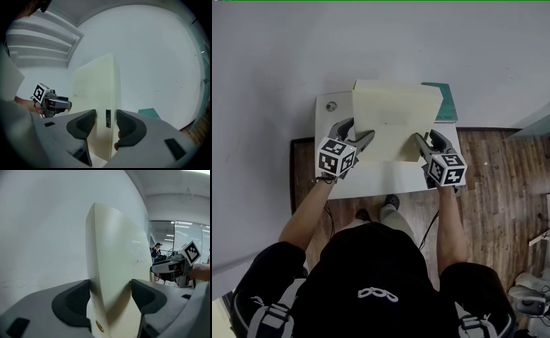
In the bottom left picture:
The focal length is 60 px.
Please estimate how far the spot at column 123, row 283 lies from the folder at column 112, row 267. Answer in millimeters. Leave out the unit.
31
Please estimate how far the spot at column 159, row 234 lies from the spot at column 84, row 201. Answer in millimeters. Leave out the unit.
6437
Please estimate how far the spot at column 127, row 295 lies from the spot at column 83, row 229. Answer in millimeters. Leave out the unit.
457
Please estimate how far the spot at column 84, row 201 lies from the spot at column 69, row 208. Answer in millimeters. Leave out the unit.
130
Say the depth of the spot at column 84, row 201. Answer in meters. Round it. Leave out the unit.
0.36
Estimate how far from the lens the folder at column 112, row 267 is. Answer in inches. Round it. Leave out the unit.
3
